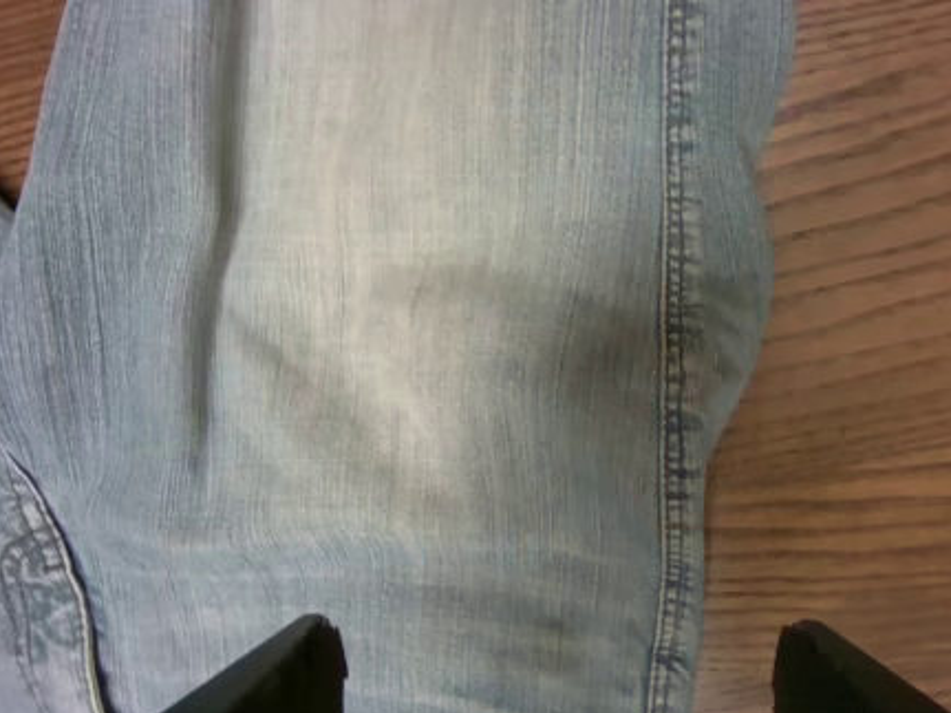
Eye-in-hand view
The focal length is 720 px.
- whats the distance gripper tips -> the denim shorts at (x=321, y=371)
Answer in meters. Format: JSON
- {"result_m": 0.181}
